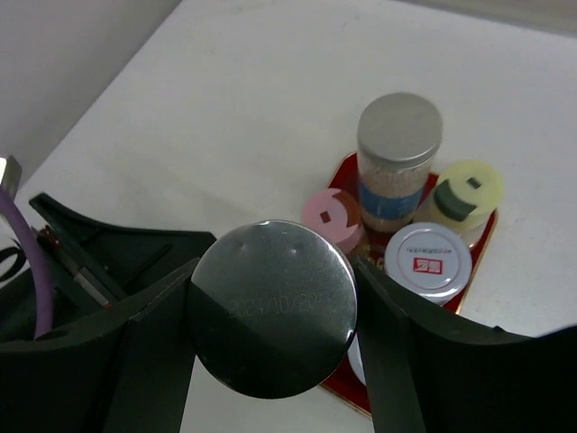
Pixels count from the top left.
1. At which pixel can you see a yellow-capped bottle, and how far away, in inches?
(468, 193), 10.3 inches
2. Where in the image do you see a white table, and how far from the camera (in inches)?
(271, 81), 19.3 inches
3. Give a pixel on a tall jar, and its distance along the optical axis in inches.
(398, 153), 9.4 inches
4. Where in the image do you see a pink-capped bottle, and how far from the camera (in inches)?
(331, 217), 10.9 inches
